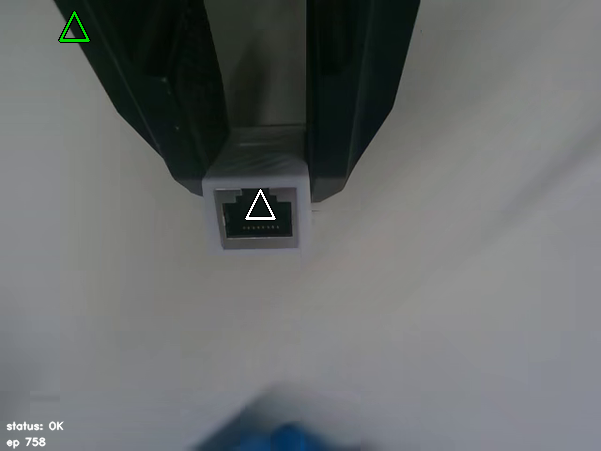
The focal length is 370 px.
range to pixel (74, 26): 2.2 inches
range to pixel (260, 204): 2.9 inches
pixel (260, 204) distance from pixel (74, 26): 1.6 inches
